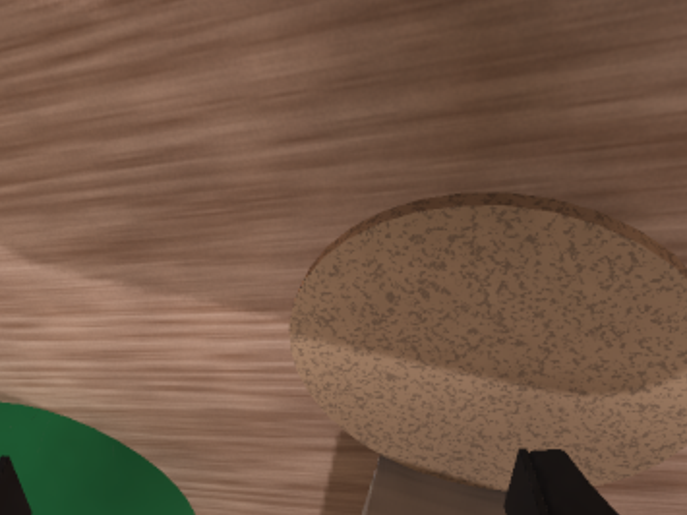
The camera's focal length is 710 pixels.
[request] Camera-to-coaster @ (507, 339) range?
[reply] The depth at the coaster @ (507, 339) is 15.0cm.
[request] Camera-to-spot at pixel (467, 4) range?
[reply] The depth at the spot at pixel (467, 4) is 11.2cm.
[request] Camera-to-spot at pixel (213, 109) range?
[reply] The depth at the spot at pixel (213, 109) is 13.4cm.
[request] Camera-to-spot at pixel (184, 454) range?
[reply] The depth at the spot at pixel (184, 454) is 22.0cm.
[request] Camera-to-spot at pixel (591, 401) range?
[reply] The depth at the spot at pixel (591, 401) is 15.6cm.
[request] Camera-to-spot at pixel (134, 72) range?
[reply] The depth at the spot at pixel (134, 72) is 13.2cm.
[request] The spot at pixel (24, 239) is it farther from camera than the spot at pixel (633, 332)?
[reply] Yes
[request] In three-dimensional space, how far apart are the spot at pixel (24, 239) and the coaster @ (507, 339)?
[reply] The segment joining the spot at pixel (24, 239) and the coaster @ (507, 339) has a length of 11.7cm.
